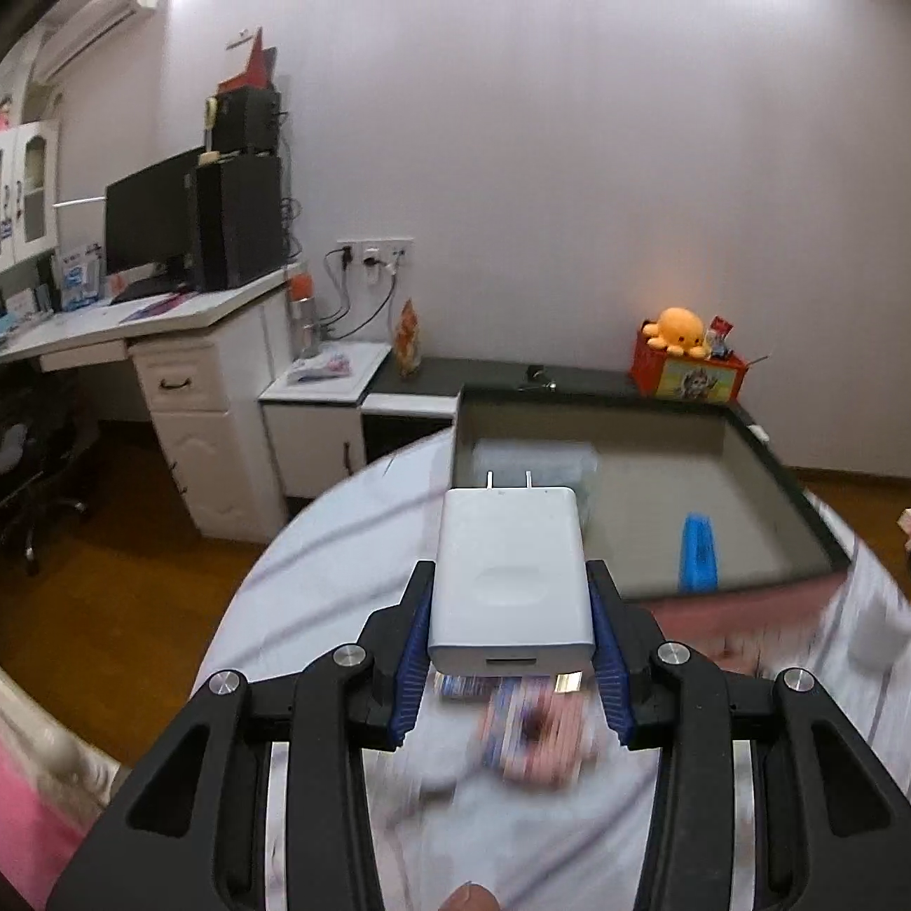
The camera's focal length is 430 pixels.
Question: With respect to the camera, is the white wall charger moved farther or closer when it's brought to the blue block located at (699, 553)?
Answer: farther

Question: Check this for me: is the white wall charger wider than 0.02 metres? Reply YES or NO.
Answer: YES

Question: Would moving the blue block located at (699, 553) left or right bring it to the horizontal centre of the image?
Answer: left

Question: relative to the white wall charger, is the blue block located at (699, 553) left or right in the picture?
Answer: right

